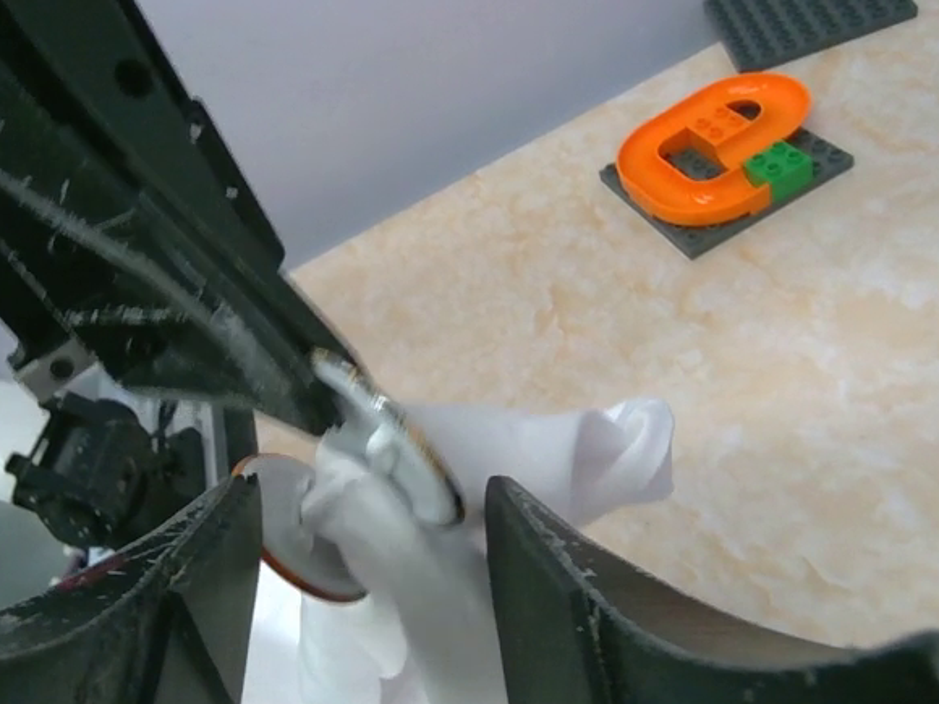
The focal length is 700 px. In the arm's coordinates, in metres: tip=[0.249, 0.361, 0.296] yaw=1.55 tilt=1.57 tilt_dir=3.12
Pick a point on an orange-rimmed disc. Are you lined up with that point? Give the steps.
Orange-rimmed disc: pixel (303, 557)
Going straight down, the gripper lands at: (368, 489)
Error right in the image ≈ -0.016 m
Error up in the image ≈ -0.011 m
Image right, in the arm's axes = (cos(yaw), sin(yaw)) = (cos(1.55), sin(1.55)) = (0.021, 1.000)
Image up, in the arm's axes = (-sin(yaw), cos(yaw)) = (-1.000, 0.021)
Move = error right × image right + error up × image up = -0.016 × (0.021, 1.000) + (-0.011) × (-1.000, 0.021) = (0.011, -0.016) m
New position = tip + move = (0.249, 0.361) + (0.011, -0.016) = (0.260, 0.345) m
Length of the move = √(0.011² + (-0.016)²) = 0.019 m
Lined up (within 0.02 m)? 0.019 < 0.02, so yes
